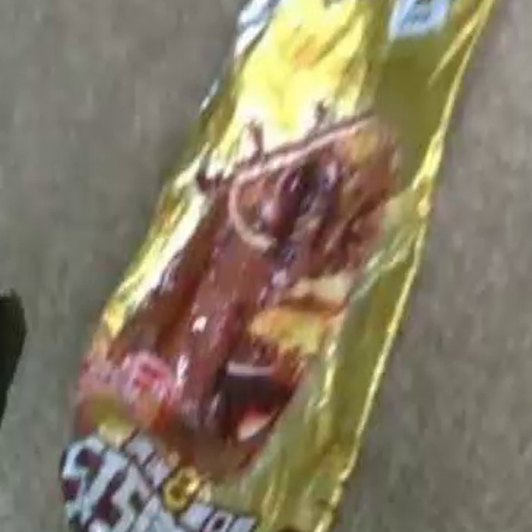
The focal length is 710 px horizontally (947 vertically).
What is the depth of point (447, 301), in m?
0.198
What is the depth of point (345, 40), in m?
0.201
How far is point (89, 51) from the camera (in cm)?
21.8
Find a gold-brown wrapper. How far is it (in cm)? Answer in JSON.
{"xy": [252, 317], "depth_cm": 18.3}
